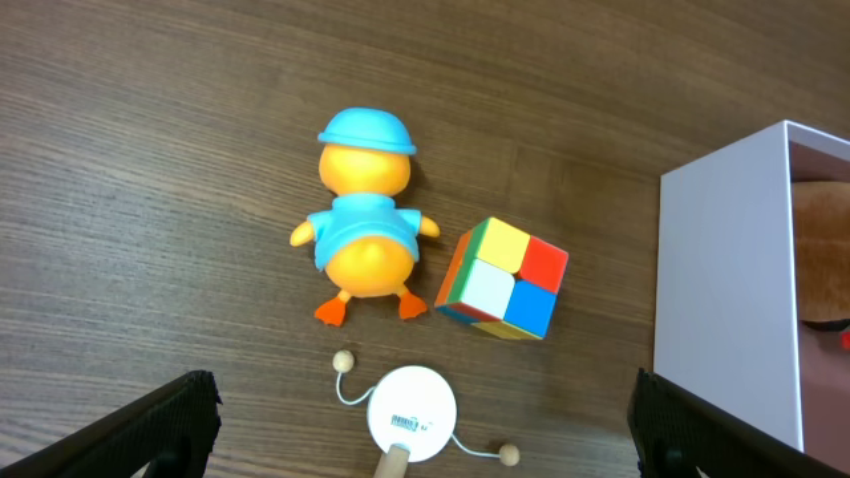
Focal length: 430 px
After img = np.flipud(img), which side of the plush at pixel (821,198) is the colour cube at pixel (500,287) on, right or left?
Left

If the image gets a direction arrow showing which way the plush at pixel (821,198) must move to reach the gripper, does it point left or right?
Left

If rows were numbered upward starting from the bottom edge, which of the plush at pixel (821,198) or the colour cube at pixel (500,287) would be in a lower-numbered row?
The colour cube

